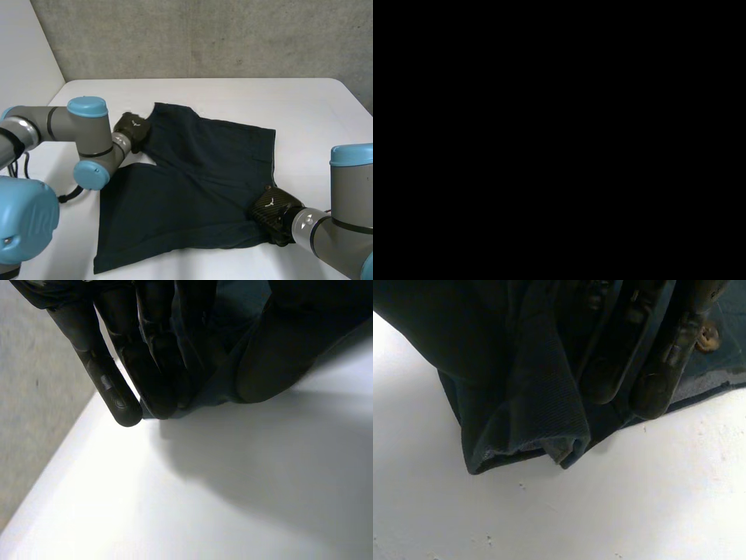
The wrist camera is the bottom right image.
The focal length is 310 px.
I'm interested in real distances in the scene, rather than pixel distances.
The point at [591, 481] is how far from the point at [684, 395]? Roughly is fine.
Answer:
8 centimeters.
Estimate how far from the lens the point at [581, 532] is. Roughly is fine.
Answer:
12 centimeters.
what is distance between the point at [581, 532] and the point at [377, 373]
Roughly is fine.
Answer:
10 centimeters.
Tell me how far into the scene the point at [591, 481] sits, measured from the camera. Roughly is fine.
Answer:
13 centimeters.
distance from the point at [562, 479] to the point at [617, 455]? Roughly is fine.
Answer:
3 centimeters.
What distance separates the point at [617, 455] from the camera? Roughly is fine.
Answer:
14 centimeters.
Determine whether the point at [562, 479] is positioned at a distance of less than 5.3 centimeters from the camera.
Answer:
No.
